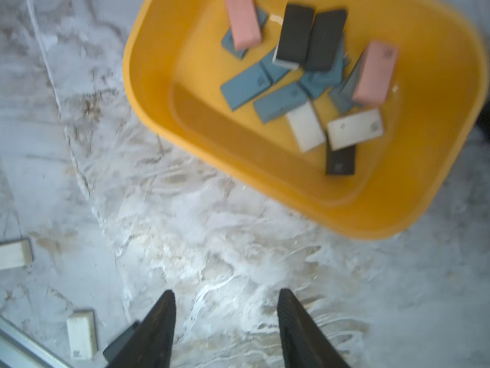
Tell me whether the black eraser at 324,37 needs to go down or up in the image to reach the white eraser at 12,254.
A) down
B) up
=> A
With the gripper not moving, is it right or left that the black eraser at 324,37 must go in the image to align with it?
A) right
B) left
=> B
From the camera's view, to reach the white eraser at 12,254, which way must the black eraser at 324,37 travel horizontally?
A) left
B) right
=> A
